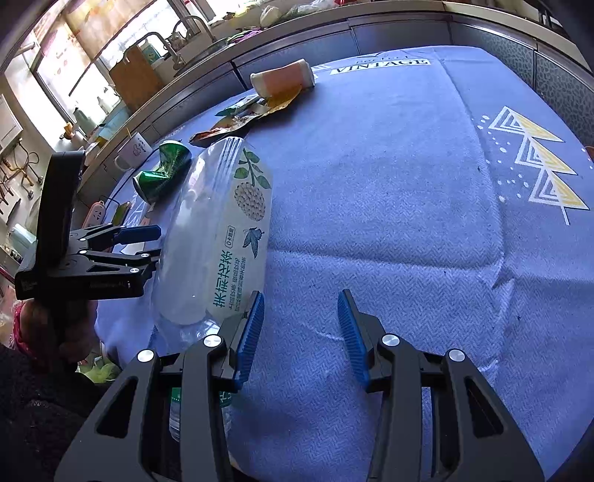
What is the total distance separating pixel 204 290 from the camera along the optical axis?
108 mm

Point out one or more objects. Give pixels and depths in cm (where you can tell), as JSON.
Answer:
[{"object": "crushed green can", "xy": [164, 170], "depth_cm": 29.2}, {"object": "tipped paper cup", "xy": [286, 80], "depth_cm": 26.7}, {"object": "white mug", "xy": [136, 150], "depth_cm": 49.2}, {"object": "clear plastic bottle", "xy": [215, 230]}, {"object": "power strip", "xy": [97, 213]}]

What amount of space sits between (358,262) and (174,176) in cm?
28.9

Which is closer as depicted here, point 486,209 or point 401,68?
point 486,209

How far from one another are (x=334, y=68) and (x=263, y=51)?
0.357m

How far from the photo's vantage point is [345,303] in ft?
0.349

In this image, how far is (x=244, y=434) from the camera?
103 mm

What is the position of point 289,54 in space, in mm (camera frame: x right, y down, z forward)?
(-31, -581, 528)

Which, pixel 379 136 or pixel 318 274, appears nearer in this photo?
pixel 318 274

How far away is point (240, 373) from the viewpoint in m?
0.068

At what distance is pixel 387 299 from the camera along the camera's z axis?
124 millimetres

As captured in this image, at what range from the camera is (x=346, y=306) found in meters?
0.103

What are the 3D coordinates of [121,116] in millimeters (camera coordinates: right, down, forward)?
(-1087, -777, 917)

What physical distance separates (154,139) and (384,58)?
2.748ft

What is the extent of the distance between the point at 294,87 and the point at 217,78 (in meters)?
0.490

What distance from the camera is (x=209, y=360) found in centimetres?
6.8

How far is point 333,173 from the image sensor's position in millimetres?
187

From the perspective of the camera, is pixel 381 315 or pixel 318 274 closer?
pixel 381 315
